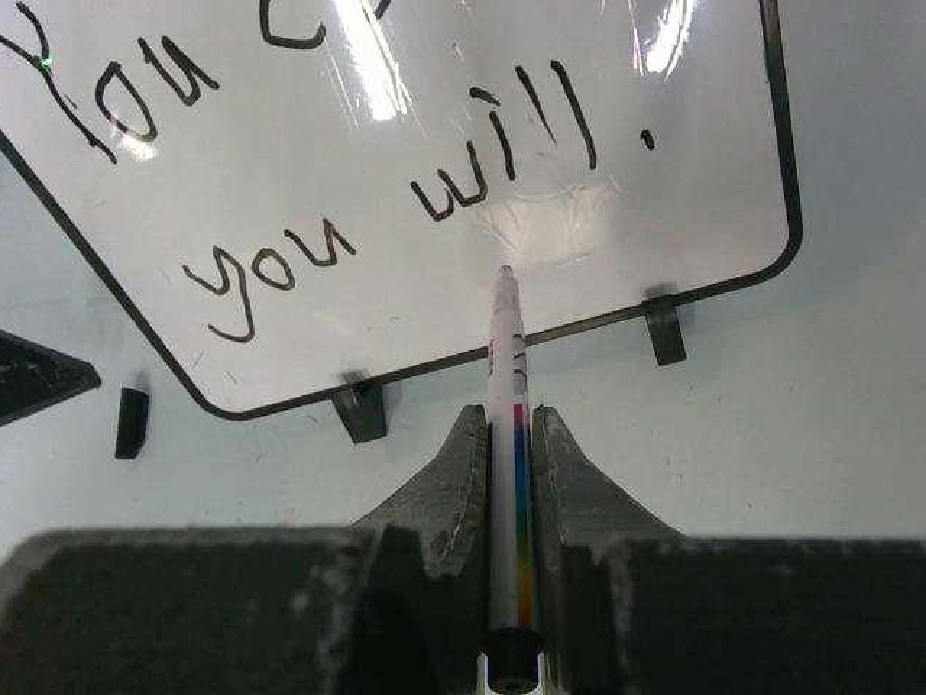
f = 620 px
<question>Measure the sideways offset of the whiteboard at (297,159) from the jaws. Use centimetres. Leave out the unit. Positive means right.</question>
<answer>-8.7</answer>
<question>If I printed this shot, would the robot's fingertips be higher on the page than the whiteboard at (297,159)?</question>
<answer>No</answer>
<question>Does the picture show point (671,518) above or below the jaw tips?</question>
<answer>Below</answer>
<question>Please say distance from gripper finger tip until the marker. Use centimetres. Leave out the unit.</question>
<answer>6.7</answer>
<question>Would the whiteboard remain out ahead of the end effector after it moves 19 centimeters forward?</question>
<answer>No</answer>
